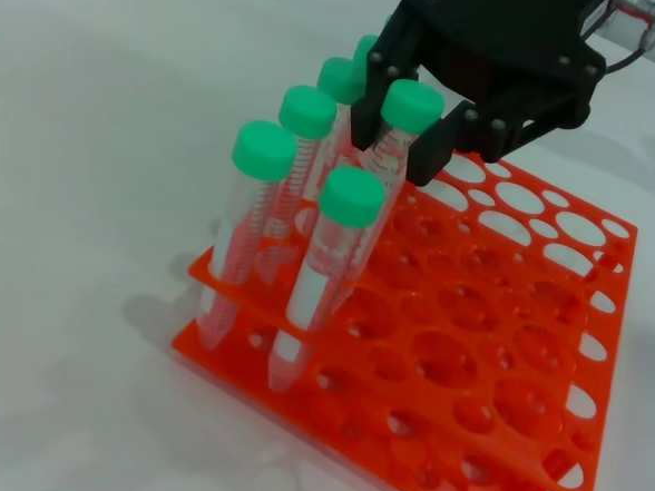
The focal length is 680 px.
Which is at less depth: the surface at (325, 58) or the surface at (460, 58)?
It's the surface at (460, 58).
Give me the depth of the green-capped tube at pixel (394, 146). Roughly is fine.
About 0.27 meters from the camera.
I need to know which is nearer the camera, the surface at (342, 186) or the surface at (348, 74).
Going with the surface at (342, 186).
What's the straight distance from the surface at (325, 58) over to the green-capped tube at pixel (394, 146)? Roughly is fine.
Roughly 0.31 meters in a straight line.
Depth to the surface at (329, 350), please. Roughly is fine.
Roughly 0.25 meters from the viewpoint.
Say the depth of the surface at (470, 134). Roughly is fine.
About 0.25 meters from the camera.
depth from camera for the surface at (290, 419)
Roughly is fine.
0.28 meters from the camera.
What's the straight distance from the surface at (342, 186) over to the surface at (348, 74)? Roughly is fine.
Close to 0.08 meters.
